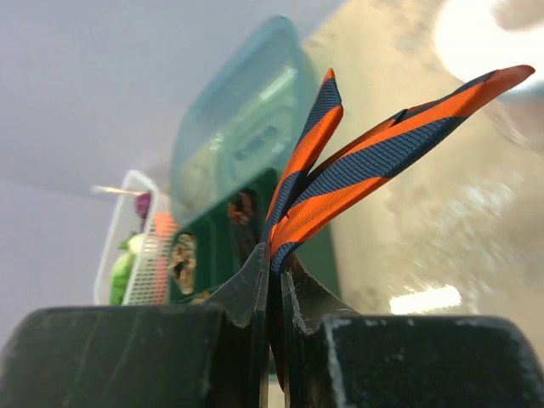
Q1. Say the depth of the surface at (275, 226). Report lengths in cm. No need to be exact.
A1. About 12 centimeters

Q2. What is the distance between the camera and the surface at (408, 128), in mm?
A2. About 90 millimeters

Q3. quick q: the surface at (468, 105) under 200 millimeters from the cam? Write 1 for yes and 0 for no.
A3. 1

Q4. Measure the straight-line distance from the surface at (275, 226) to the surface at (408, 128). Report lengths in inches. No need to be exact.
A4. About 2 inches

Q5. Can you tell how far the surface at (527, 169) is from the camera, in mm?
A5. About 268 millimeters

